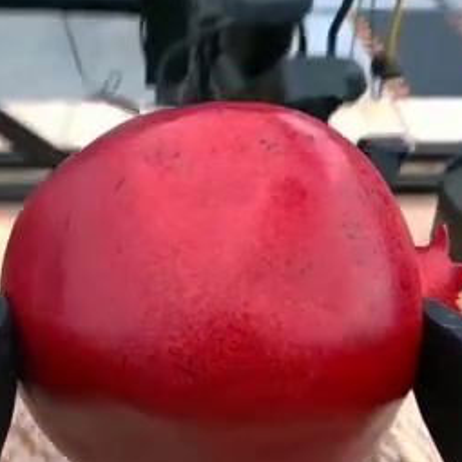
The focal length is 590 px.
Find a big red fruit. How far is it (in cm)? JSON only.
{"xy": [214, 287], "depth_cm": 8.5}
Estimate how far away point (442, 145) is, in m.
0.71
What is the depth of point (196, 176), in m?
0.09
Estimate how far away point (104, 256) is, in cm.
9.0
